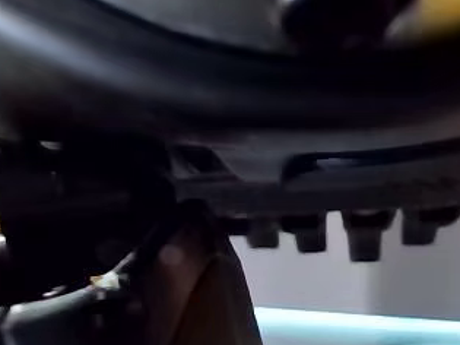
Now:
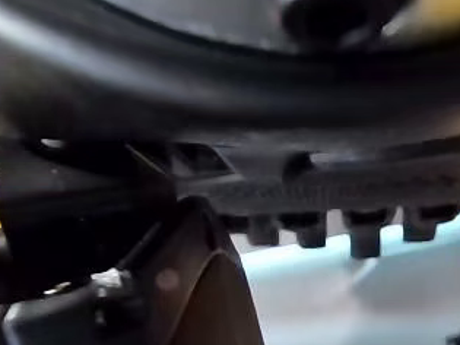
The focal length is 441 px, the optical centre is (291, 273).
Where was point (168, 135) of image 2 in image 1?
on the gripper
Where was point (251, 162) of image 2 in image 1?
on the gripper
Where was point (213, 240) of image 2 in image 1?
on the gripper
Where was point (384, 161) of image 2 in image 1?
on the gripper
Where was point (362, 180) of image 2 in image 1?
on the gripper
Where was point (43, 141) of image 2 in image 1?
on the gripper
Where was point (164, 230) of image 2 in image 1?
on the gripper
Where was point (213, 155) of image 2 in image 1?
on the gripper
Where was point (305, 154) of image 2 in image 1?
on the gripper
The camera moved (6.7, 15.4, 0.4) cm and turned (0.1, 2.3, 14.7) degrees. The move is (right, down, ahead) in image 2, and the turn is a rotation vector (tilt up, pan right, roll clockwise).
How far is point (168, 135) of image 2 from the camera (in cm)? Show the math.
Same point in image 1: it moves with the camera, so can't triangulate
Depth by eye ≈ 6.0 cm
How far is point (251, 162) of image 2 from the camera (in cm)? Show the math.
Same point in image 1: it moves with the camera, so can't triangulate
Depth by eye ≈ 6.6 cm
